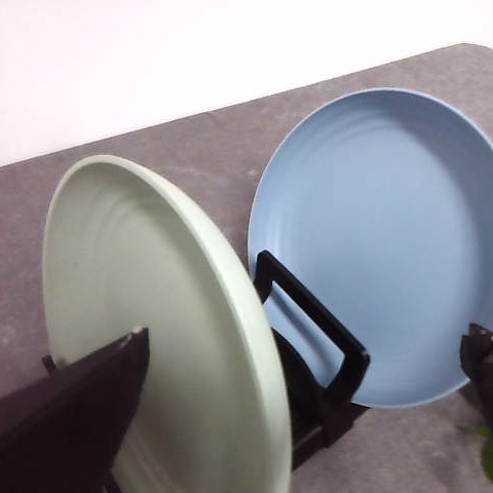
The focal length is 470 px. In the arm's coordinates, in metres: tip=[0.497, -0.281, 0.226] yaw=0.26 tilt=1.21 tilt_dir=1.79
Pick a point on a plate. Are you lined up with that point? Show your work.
Plate: at (388, 204)
Spot straight below the gripper: (296, 461)
Gap right in the image ≈ 0.061 m
Gap up in the image ≈ 0.181 m
Image right, in the arm's axes = (cos(yaw), sin(yaw)) = (cos(0.26), sin(0.26)) = (0.966, 0.257)
Image up, in the arm's axes = (-sin(yaw), cos(yaw)) = (-0.257, 0.966)
Move = gap right × image right + gap up × image up = 0.061 × (0.966, 0.257) + 0.181 × (-0.257, 0.966) = (0.012, 0.191) m
Goal = tip + move = (0.497, -0.281) + (0.012, 0.191) = (0.509, -0.090) m
Distance to move = √(0.012² + 0.191²) = 0.191 m
Lined up (within 0.02 m)? 0.191 ≥ 0.02, so no
